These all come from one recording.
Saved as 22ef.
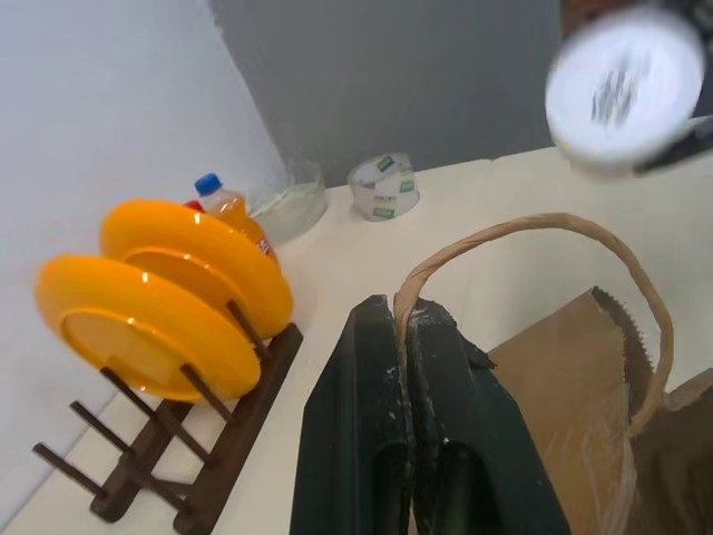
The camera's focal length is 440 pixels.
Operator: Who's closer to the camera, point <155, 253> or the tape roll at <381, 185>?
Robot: Point <155, 253>.
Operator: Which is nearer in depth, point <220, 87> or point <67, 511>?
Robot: Point <67, 511>.
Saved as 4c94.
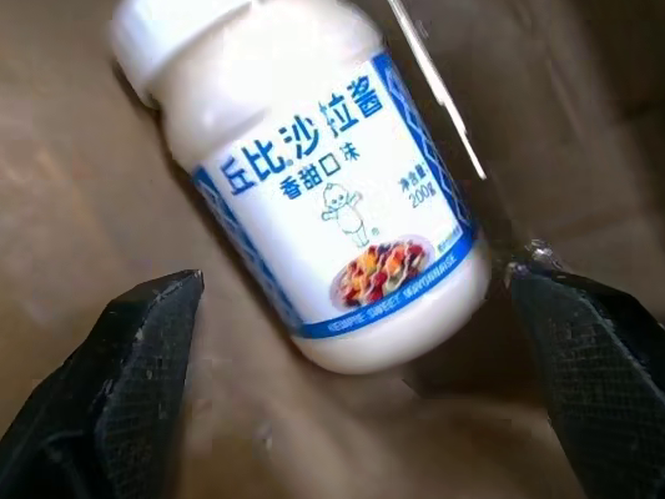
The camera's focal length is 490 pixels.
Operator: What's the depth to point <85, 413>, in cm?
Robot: 5.8 centimetres.
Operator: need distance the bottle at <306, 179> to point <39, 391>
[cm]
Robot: 5.8 centimetres.
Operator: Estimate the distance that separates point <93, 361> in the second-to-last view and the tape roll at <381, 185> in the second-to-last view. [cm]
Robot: 38.0 centimetres.
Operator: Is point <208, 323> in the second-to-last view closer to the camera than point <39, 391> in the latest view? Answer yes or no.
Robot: No.
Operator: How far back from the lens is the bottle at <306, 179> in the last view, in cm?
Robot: 9.8 centimetres.
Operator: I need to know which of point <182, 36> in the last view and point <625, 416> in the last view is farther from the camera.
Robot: Point <182, 36> in the last view.
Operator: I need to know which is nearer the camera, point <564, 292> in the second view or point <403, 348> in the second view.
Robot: Point <564, 292> in the second view.
